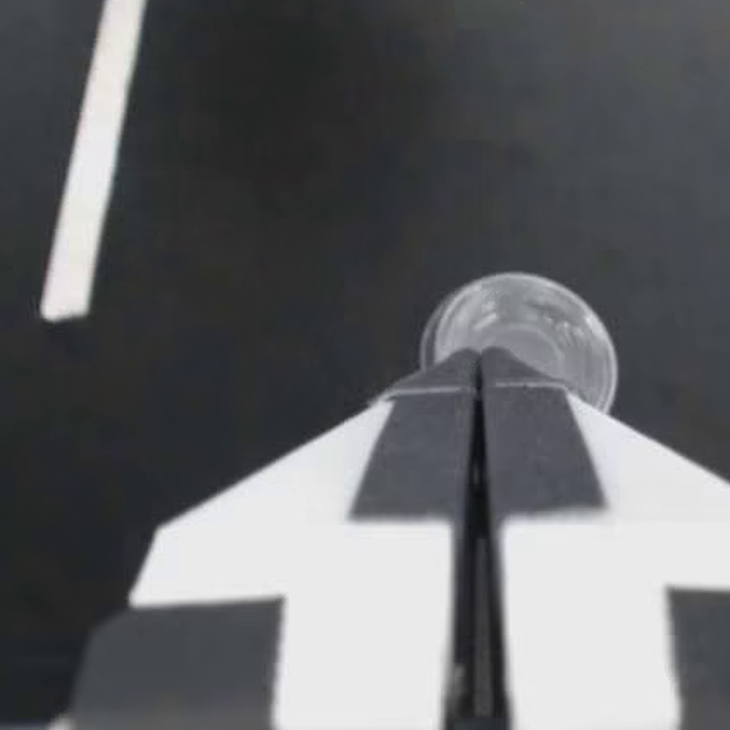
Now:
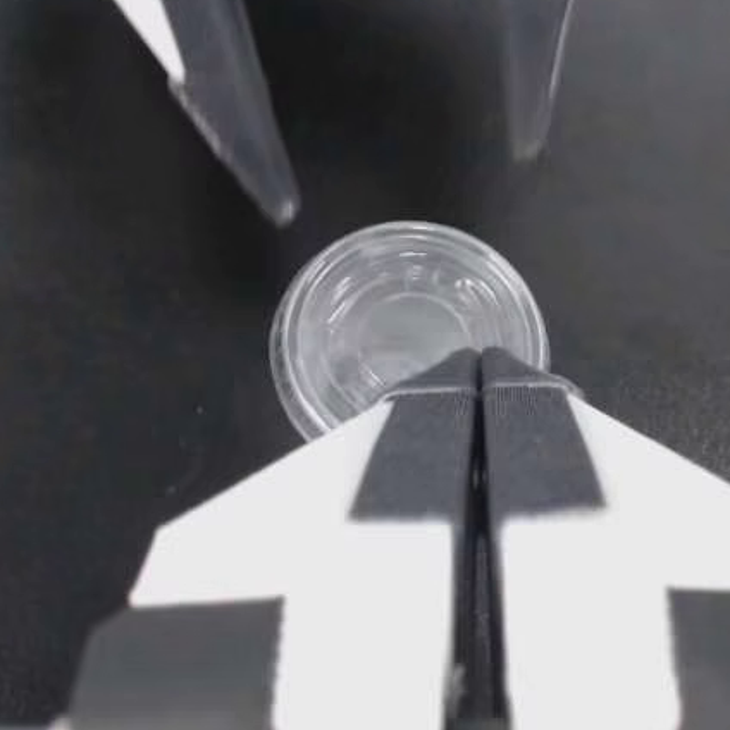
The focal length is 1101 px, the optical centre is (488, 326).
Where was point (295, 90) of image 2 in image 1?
[438, 172]
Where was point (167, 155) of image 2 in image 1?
[342, 203]
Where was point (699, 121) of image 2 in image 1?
[729, 246]
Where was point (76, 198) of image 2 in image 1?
[274, 223]
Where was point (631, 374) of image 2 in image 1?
[658, 421]
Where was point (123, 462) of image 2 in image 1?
[287, 419]
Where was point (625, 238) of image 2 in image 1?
[665, 322]
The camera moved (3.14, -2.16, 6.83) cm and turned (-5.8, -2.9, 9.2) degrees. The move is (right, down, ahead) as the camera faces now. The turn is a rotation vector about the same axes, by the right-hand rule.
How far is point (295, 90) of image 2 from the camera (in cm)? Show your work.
Match in image 1: (438, 172)
Lens distortion: small
Without the rotation = (438, 172) rotated by (5.8, 2.9, -9.2) degrees = (460, 63)
Disparity in x = 460 - 295 = 165 px
Pixels from centre = 460 - 488 = -28 px
Depth = (focal length × move right - pixels from centre × move ahead) / disparity = (1101 × 3.14 - (-28) × 6.83) / 165 = (3457.14 - (-191.24)) / 165 = 3648.38 / 165 = 22.1 cm
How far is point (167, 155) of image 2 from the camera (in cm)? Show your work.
Match in image 1: (342, 203)
Lens distortion: small
Without the rotation = (342, 203) rotated by (5.8, 2.9, -9.2) degrees = (369, 111)
Disparity in x = 369 - 167 = 202 px
Pixels from centre = 369 - 488 = -119 px
Depth = (focal length × move right - pixels from centre × move ahead) / disparity = (1101 × 3.14 - (-119) × 6.83) / 202 = (3457.14 - (-812.77)) / 202 = 4269.91 / 202 = 21.1 cm
